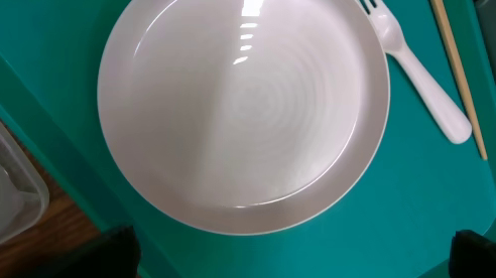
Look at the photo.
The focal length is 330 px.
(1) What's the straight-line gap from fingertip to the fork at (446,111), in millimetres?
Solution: It's 207 mm.
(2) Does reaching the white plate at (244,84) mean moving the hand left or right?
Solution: My answer: left.
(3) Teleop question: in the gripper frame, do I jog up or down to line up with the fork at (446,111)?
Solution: Move down.
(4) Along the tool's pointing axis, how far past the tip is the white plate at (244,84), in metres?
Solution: 0.142 m in the pointing direction.
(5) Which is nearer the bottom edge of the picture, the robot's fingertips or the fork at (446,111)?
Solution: The robot's fingertips are nearer the bottom of the picture than the fork at (446,111).
